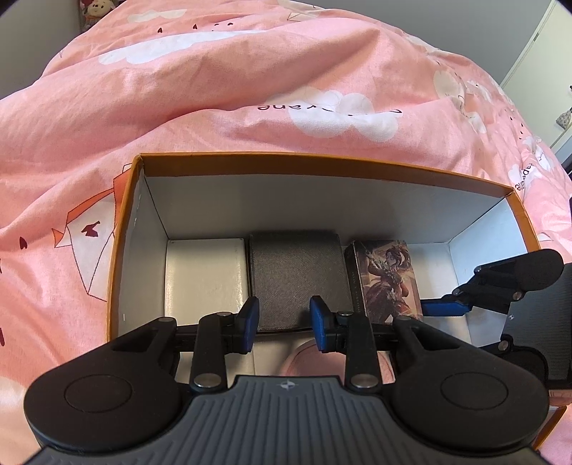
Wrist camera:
- can see the box: yes
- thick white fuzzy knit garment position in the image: can't see any thick white fuzzy knit garment
- card pack position in the image: (x=387, y=282)
